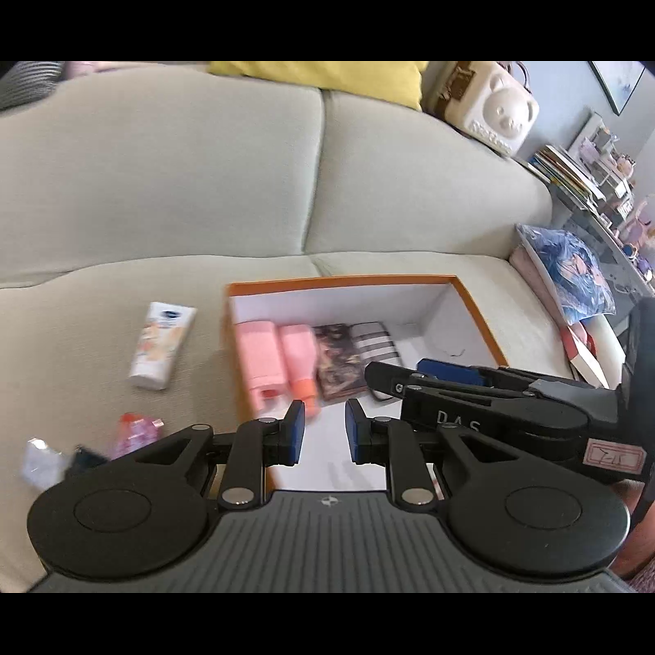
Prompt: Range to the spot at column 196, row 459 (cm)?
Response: 7.1

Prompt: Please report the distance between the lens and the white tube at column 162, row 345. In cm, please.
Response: 27.5

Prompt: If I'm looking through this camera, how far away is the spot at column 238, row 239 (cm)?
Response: 43.8

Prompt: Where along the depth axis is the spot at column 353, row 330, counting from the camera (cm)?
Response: 37.0

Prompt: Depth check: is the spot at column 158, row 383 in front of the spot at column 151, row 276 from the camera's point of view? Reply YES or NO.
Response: YES

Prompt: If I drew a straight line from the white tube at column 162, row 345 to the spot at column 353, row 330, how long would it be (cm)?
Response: 22.3

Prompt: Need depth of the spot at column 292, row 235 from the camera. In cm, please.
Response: 48.1

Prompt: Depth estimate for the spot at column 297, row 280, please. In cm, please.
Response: 26.7

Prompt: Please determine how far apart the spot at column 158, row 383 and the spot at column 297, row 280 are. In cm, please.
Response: 17.1

